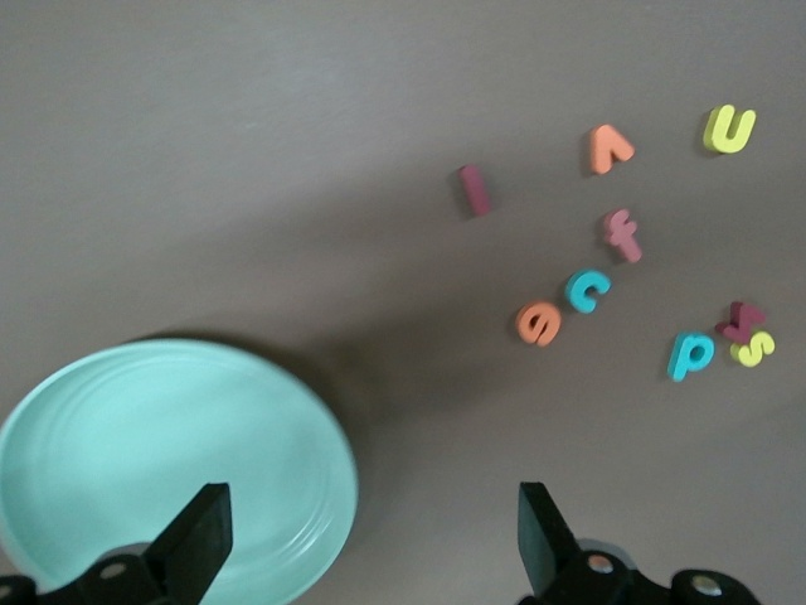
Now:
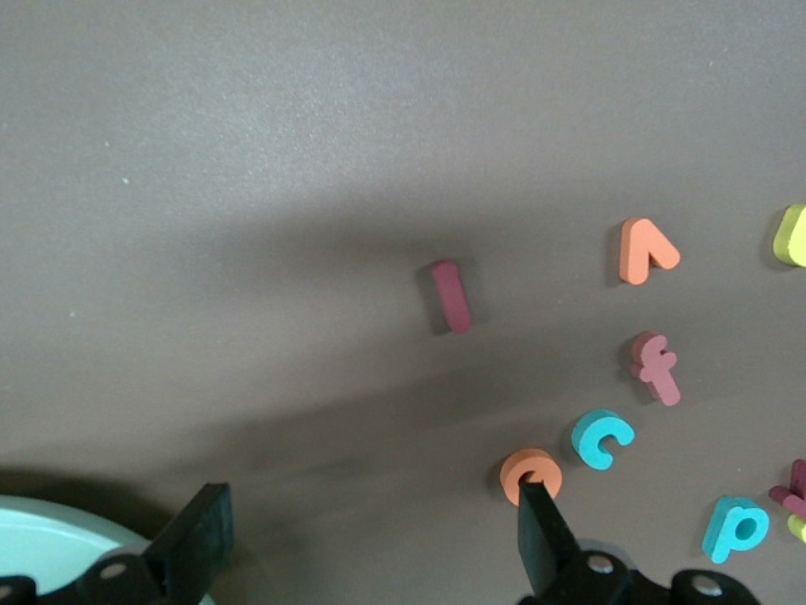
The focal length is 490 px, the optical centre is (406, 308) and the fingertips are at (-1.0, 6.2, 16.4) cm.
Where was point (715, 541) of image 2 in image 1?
[675, 364]
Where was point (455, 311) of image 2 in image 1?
[478, 201]
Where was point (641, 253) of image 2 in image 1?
[605, 151]
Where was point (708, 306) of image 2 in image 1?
[658, 187]
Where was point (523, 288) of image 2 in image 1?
[523, 182]
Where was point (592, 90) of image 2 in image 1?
[562, 35]
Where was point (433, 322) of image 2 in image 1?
[462, 211]
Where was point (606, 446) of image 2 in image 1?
[590, 295]
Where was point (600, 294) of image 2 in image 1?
[578, 183]
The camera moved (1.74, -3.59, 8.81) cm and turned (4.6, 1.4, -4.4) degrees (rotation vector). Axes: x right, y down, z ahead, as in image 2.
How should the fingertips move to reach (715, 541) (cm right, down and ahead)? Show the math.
Same point in image 1: (675, 364)
Lens distortion: small
With the camera's turn undone = (675, 364) rotated by (-4.6, -1.4, 4.4) degrees = (657, 423)
Disparity in y = 423 - 541 = -118 px
Pixels from centre = 423 - 308 = 115 px
Depth = (focal length · move down - pixels from centre · move ahead) / disparity = (490 · (-3.59) - 115 · 8.81) / (-118) = (-1759.1 - 1013.15) / (-118) = -2772.25 / (-118) = 23.5 cm
Right of the camera ≈ 15.0 cm
Down from the camera ≈ 11.3 cm
Offset = (right, down, depth) - fingertips = (15.0, 11.3, 23.5) - (-1.0, 6.2, 16.4) = (16.0, 5.1, 7.1) cm
Between the fingers? no
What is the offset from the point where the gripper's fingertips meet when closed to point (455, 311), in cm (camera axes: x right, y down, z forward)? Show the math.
Same point in image 1: (478, 201)
Lens distortion: small
With the camera's turn undone = (478, 201) rotated by (-4.6, -1.4, 4.4) degrees = (471, 247)
Disparity in y = 247 - 311 = -64 px
Pixels from centre = 247 - 308 = -61 px
Depth = (focal length · move down - pixels from centre · move ahead) / disparity = (490 · (-3.59) - (-61) · 8.81) / (-64) = (-1759.1 - (-537.41)) / (-64) = -1221.69 / (-64) = 19.1 cm
Right of the camera = (x - centre x) · depth / focal length = (455 - 406) · 19.1 / 490 = 1.9 cm
Down from the camera = (y - centre y) · depth / focal length = (311 - 308) · 19.1 / 490 = 0.1 cm
Offset = (right, down, depth) - fingertips = (1.9, 0.1, 19.1) - (-1.0, 6.2, 16.4) = (2.9, -6.1, 2.7) cm
Between the fingers? no
